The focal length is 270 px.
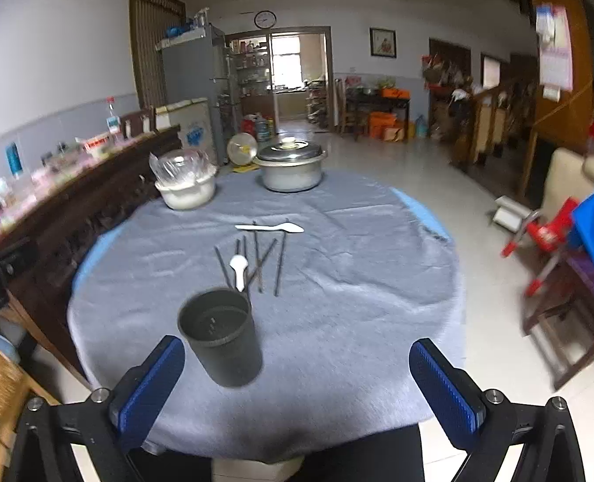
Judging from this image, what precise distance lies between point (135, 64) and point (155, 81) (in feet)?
1.470

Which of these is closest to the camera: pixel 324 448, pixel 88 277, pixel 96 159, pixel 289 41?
pixel 324 448

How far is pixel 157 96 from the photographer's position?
8.027 ft

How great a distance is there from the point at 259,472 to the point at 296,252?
67.6 centimetres

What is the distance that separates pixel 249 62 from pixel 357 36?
6.395 feet

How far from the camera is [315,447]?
239mm

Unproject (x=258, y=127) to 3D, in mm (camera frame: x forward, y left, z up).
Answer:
(4205, 630, 1907)

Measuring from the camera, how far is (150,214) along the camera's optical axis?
715 millimetres

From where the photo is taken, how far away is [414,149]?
3.537 metres

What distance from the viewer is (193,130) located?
2.144 metres

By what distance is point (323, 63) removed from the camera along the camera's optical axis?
13.642 ft

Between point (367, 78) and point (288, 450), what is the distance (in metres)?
5.076

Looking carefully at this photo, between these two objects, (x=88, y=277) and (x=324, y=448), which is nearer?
(x=324, y=448)

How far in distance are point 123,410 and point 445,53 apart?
5.789 meters

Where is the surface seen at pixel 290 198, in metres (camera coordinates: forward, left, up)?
(0.719, 0.016, 0.113)

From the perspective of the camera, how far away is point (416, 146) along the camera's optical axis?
3.714m

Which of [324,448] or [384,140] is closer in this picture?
[324,448]

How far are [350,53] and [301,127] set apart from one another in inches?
68.09

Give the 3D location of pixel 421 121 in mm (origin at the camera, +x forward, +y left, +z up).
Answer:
(4254, -2283, 2233)

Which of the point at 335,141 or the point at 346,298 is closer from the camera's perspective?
the point at 346,298

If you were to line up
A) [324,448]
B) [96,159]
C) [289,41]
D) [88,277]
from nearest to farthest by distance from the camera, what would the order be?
[324,448], [88,277], [96,159], [289,41]

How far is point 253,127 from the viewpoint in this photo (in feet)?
13.736

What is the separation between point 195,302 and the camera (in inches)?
11.18
